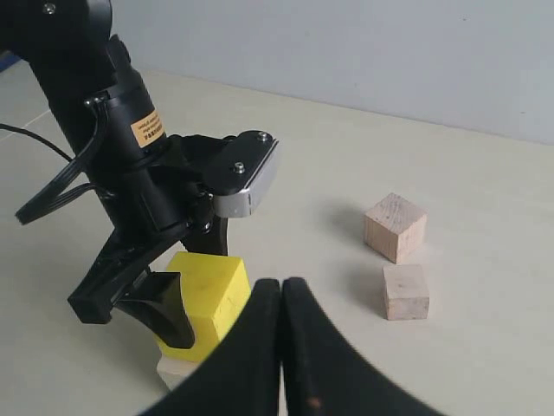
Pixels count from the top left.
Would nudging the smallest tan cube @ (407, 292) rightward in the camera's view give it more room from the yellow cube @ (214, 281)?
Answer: Yes.
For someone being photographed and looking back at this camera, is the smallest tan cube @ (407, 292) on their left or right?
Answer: Left.
